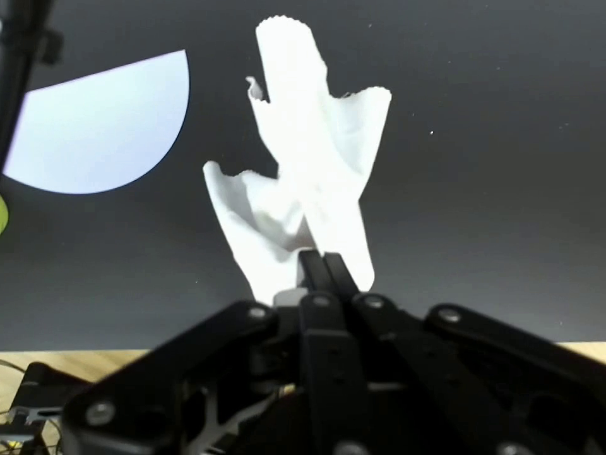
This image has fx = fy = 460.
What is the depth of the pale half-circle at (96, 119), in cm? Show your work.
True span ≈ 12.1 cm
Endpoints: (84, 76), (115, 187)
Span in the image = √((115 - 84)² + (187 - 76)²) = 115 px
Distance = focal length · true span / span in the image = 460 · 12.1 / 115 = 48.4 cm
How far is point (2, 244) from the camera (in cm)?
55.9
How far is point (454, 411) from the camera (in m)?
0.08
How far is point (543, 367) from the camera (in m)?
0.10
